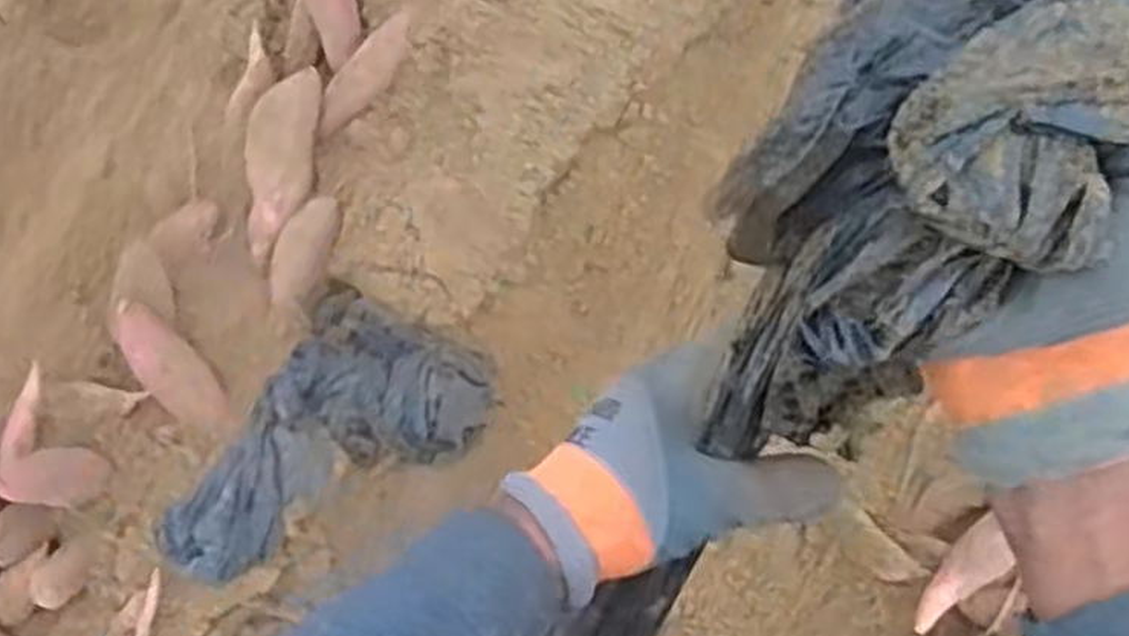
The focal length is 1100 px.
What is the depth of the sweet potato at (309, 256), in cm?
153.4
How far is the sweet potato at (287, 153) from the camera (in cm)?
153.4
